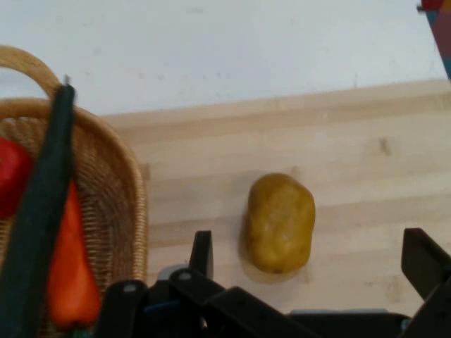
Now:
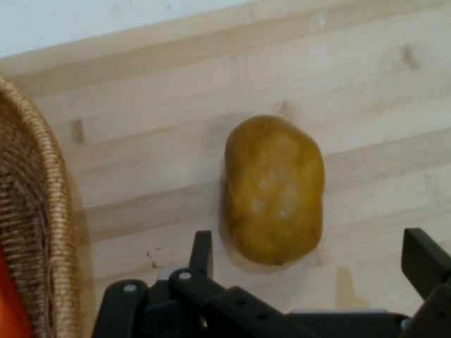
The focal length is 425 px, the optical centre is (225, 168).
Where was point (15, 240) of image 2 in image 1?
[94, 240]
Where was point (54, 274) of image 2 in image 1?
[135, 253]
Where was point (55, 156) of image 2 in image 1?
[142, 181]
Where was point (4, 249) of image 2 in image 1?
[86, 245]
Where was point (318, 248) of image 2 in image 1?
[307, 270]
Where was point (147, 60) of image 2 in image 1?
[200, 129]
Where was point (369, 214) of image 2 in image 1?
[346, 251]
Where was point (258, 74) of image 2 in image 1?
[277, 146]
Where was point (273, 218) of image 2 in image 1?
[278, 238]
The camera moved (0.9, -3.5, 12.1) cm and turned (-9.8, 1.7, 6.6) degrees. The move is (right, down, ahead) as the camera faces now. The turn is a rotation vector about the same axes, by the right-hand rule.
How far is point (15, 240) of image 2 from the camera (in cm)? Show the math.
Same point in image 1: (94, 240)
Lens distortion: small
Corrected for the turn = (94, 240) rotated by (9.8, -1.7, -6.6) degrees = (87, 182)
Shift in x = 87 - 15 = 72 px
Pixels from centre = 87 - 225 = -138 px
Depth = (focal length × move right - pixels from centre × move ahead) / shift = (425 × 0.9 - (-138) × 12.1) / 72 = (382.5 - (-1669.8)) / 72 = 2052.3 / 72 = 28.5 cm
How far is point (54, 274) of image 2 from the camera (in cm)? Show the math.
Same point in image 1: (135, 253)
Lens distortion: small
Corrected for the turn = (135, 253) rotated by (9.8, -1.7, -6.6) degrees = (130, 190)
Shift in y = 190 - 274 = -84 px
Pixels from centre = 190 - 168 = 22 px
Depth = (focal length × move down - pixels from centre × move ahead) / shift = (425 × (-3.5) - 22 × 12.1) / (-84) = (-1487.5 - 266.2) / (-84) = -1753.7 / (-84) = 20.9 cm
